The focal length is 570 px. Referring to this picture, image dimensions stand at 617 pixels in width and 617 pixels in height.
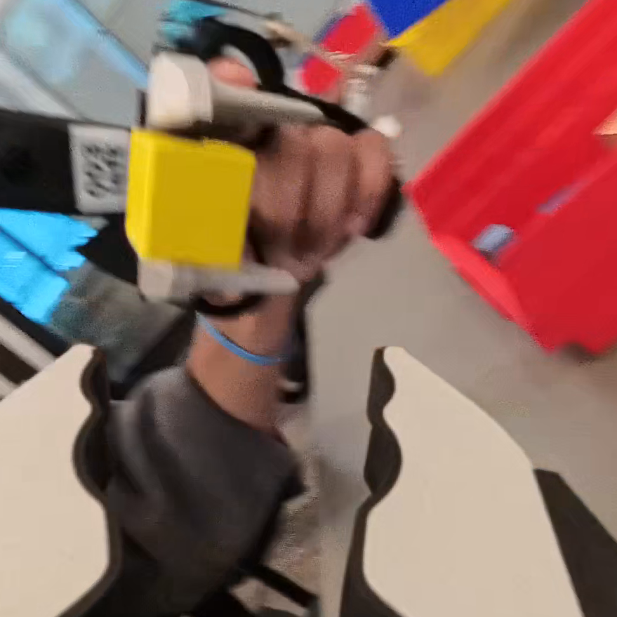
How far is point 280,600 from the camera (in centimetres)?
90.1

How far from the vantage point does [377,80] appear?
1868mm

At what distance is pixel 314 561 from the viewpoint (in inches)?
48.21

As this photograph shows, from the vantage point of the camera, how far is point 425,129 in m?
1.099

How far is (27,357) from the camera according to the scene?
2.308ft

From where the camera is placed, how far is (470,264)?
453 mm

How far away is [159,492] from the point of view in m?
0.406

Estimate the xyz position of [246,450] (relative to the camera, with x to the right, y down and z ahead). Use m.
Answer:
(-0.049, 0.111, 0.417)

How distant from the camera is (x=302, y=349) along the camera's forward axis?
0.872 m

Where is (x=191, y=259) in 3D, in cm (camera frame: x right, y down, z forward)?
(-3.5, -1.3, 16.3)

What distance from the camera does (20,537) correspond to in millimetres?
69
